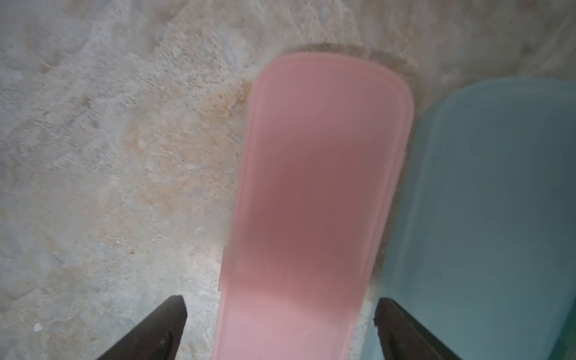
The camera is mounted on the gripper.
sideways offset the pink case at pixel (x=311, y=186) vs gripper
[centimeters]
right 1.7

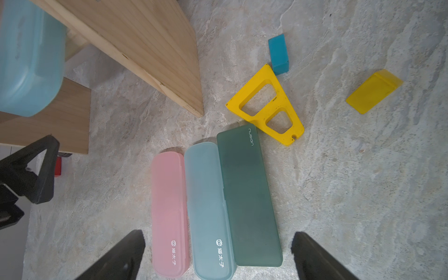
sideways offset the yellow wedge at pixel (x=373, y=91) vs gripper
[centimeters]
right 20.0

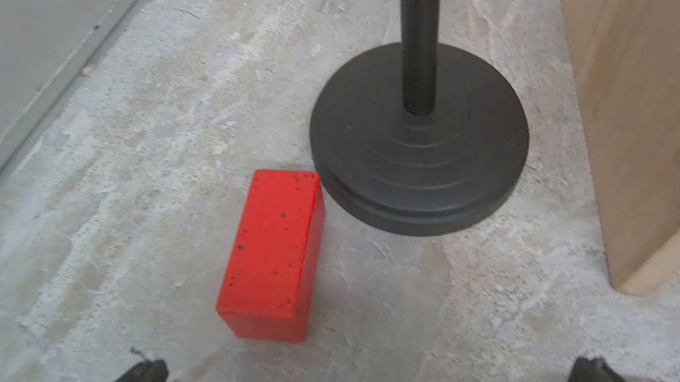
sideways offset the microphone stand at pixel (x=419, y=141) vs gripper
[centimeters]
right 2.2

